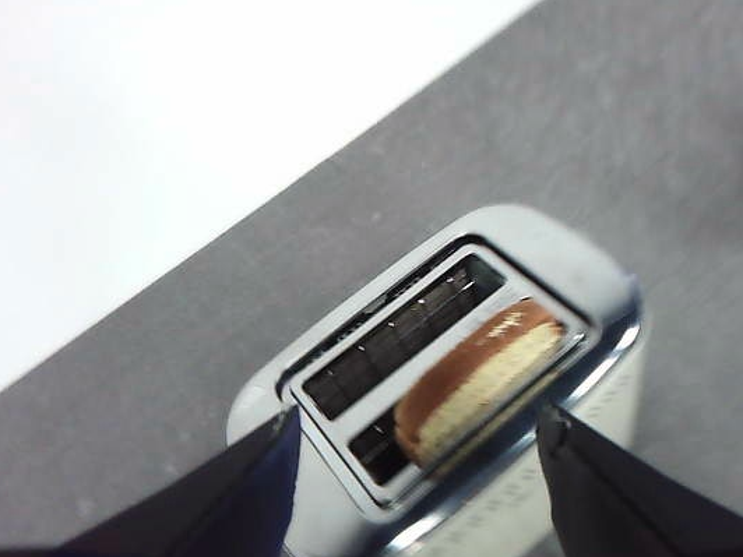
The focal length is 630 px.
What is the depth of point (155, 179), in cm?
66.6
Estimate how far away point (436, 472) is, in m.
0.34
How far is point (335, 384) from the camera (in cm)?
40.7
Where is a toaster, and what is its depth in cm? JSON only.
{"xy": [446, 543], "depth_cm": 34.6}
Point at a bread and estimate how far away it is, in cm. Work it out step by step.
Position in the image: (474, 376)
Edge pixels: (398, 444), (548, 312)
Size in pixels = √((548 - 398)² + (444 - 312)²) = 200 px
True size ≈ 10.5 cm
Depth = focal length · true size / size in pixels = 630 · 10.5 / 200 = 33.1 cm
